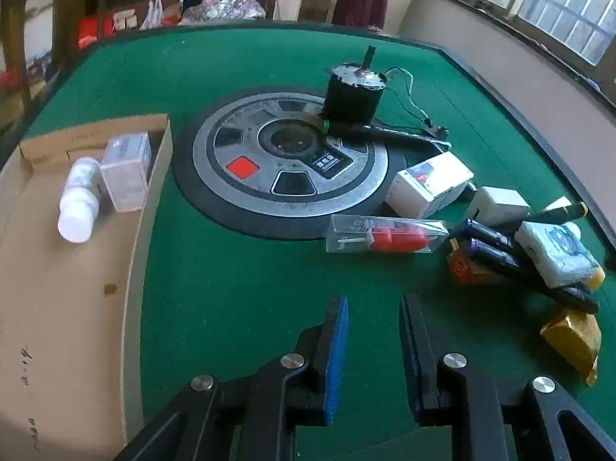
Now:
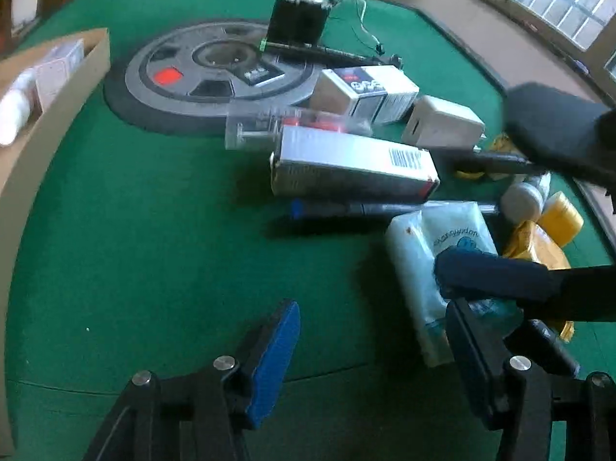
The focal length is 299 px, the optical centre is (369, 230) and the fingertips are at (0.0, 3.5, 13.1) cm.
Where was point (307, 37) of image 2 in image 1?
[365, 117]
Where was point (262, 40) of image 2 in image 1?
[324, 122]
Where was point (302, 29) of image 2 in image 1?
[360, 111]
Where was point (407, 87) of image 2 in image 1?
[464, 174]
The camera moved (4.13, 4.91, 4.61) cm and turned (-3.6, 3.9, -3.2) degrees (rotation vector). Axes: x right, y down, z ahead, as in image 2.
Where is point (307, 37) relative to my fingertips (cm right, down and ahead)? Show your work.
In image 1: (365, 117)
Lens distortion: too large to triangulate
Estimated depth ≈ 23.8 cm
Right of the camera ≈ -6.0 cm
Down from the camera ≈ -18.6 cm
From the fingertips = (right, down, depth) - fingertips = (-6.0, -18.6, 23.8) - (0.0, 3.5, 13.1) = (-6.0, -22.1, 10.7) cm
If I closed now, would that point be between the fingertips? no
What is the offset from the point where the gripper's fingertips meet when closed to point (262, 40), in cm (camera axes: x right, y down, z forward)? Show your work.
In image 1: (324, 122)
Lens distortion: too large to triangulate
Estimated depth ≈ 21.9 cm
Right of the camera ≈ -9.7 cm
Down from the camera ≈ -17.3 cm
From the fingertips = (right, down, depth) - fingertips = (-9.7, -17.3, 21.9) - (0.0, 3.5, 13.1) = (-9.7, -20.8, 8.8) cm
If I closed now, would that point be between the fingertips? no
